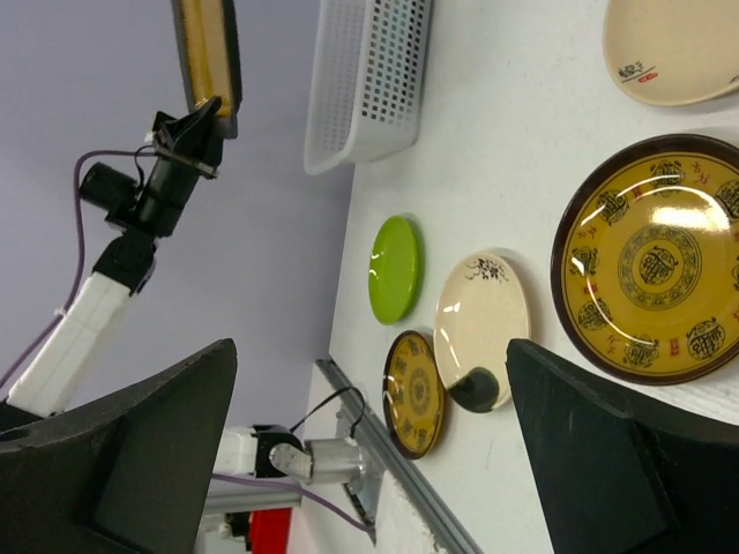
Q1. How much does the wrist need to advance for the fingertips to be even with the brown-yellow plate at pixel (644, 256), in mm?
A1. 120mm.

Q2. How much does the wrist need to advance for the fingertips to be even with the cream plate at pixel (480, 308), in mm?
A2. 196mm.

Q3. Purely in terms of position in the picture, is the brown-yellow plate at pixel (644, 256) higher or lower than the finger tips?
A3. Higher.

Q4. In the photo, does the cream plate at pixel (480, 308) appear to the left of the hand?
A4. Nope.

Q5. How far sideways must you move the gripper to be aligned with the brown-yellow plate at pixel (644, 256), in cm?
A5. Right: 17.6cm.

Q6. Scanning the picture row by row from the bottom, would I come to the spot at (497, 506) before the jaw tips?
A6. Yep.

